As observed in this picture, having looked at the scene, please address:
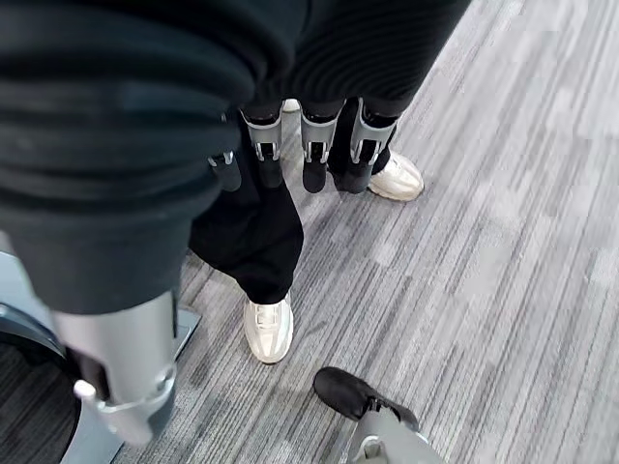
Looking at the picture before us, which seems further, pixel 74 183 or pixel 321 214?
pixel 321 214

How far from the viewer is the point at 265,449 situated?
564 mm

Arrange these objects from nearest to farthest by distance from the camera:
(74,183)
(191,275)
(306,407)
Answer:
(74,183), (306,407), (191,275)

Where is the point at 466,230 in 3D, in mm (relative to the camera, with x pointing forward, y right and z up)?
(644, 362, 34)

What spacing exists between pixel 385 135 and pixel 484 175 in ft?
2.231

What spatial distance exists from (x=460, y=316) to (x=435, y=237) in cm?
16.7

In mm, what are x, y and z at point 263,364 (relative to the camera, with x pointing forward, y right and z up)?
(618, -64, -240)

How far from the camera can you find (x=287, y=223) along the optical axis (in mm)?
481

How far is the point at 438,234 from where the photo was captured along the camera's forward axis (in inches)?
25.60

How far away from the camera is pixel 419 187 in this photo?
2.200 feet

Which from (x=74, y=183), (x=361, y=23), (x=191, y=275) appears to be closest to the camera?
(x=74, y=183)

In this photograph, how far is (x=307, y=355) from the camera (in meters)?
0.609

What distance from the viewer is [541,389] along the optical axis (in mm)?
530

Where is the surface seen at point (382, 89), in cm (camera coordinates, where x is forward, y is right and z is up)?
(8.8, 2.5, 4.5)

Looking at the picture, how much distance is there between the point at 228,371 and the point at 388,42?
25.64 inches

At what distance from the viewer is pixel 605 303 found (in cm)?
55.6

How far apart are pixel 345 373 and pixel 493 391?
0.260 metres

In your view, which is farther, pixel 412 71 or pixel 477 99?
pixel 477 99

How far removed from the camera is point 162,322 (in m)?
0.069

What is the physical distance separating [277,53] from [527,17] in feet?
3.711

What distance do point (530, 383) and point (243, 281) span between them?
0.536 m

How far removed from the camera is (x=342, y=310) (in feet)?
2.059

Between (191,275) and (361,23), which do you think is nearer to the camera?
(361,23)
